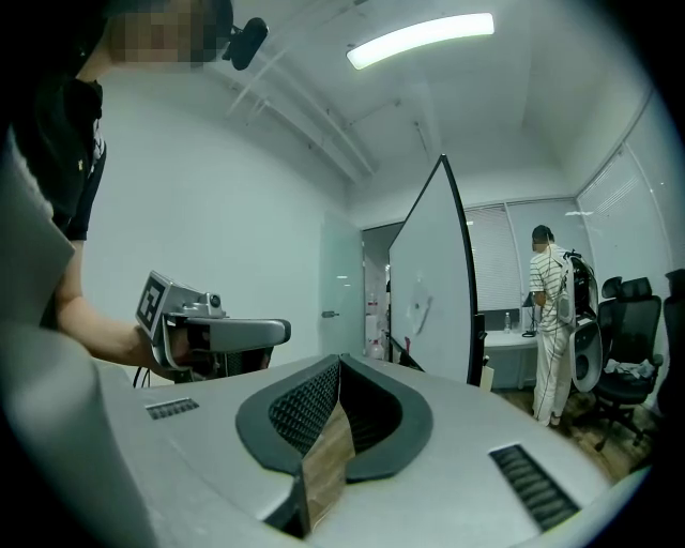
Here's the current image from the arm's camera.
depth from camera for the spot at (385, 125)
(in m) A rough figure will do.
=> Roughly 1.79 meters.
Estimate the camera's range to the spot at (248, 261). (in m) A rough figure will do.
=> I'd say 1.28 meters.
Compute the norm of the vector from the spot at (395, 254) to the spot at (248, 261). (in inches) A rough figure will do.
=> About 50 inches apart.
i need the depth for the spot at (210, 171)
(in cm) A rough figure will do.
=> Estimated at 100 centimeters.
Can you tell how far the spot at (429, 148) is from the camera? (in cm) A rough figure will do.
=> The depth is 197 centimeters.
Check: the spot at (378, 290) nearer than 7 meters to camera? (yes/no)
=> Yes.
